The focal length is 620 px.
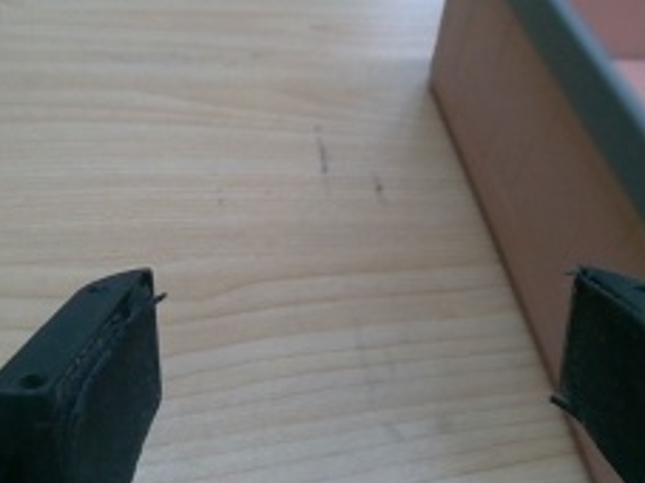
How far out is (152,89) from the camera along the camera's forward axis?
10.90 inches

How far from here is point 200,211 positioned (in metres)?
0.233

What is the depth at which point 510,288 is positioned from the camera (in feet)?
0.748

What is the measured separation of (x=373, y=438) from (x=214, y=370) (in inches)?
2.09

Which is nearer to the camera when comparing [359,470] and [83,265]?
[359,470]

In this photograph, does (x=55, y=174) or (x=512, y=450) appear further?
(x=55, y=174)

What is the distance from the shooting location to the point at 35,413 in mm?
64

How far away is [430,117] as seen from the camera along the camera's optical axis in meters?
0.289

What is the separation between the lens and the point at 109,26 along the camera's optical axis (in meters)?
0.304

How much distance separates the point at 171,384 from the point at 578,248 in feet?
0.420

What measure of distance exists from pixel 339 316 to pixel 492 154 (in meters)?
0.086

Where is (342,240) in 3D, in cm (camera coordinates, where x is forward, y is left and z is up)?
(23.3, -0.7, 0.0)

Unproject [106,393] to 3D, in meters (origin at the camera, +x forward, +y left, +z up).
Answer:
(0.076, 0.027, -0.019)

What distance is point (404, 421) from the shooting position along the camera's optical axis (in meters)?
0.188

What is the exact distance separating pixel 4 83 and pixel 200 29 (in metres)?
0.097

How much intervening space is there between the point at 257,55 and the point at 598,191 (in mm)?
186

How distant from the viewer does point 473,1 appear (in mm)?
244

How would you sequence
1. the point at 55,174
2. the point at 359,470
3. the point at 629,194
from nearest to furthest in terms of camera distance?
the point at 629,194 < the point at 359,470 < the point at 55,174

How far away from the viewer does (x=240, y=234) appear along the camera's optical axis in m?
0.228

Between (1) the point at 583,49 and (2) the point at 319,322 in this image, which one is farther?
(2) the point at 319,322

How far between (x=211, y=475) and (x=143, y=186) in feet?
0.386

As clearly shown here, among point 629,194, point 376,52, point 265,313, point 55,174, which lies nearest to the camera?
point 629,194

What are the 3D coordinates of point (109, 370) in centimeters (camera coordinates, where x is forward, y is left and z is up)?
(7.7, 2.7, -1.7)
